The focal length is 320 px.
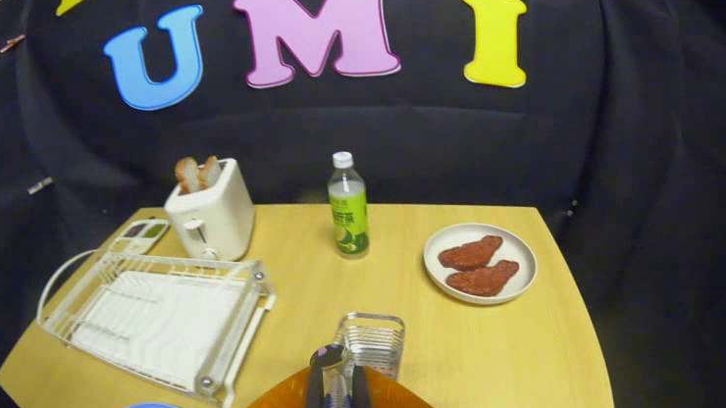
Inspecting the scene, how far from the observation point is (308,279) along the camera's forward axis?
0.540 m

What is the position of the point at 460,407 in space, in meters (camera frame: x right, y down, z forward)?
(0.126, 0.278, 0.303)

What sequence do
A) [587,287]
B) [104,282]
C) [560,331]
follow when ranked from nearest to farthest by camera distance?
[560,331]
[104,282]
[587,287]

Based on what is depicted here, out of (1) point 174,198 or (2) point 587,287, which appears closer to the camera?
(1) point 174,198

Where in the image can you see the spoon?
(336,388)

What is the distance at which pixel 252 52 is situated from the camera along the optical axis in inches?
25.48

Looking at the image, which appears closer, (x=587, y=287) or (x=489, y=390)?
(x=489, y=390)

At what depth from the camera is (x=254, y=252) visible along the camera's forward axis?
0.621 m

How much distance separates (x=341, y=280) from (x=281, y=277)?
0.113 meters

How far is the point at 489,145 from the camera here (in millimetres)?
773

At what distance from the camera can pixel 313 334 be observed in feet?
1.404

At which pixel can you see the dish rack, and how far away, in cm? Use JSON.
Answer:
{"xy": [158, 319], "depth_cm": 44.0}

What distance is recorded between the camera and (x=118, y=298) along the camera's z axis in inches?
19.11

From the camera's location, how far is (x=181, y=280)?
0.529m

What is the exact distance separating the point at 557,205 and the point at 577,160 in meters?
0.178

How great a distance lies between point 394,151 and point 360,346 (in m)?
0.565

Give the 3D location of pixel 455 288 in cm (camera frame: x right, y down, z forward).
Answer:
(14.7, 14.8, 47.1)

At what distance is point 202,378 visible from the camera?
283mm

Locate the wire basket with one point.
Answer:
[373, 339]

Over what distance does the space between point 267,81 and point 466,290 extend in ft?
2.168
